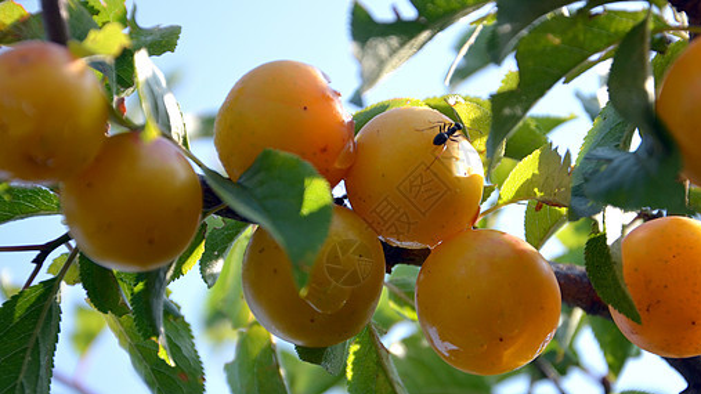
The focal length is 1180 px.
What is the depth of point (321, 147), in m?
0.254
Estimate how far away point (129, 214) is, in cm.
22.5
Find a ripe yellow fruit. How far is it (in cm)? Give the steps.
Pixel: (487, 302)
Edges: (433, 250), (539, 353)
Size in pixels = sqrt((539 - 433)**2 + (353 - 250)**2) = 148 px
Physical size ~ 3.2 cm
Distance from the camera = focal length * physical size / size in pixels = 1180 * 3.2 / 148 = 25.5 cm
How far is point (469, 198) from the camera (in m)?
0.264
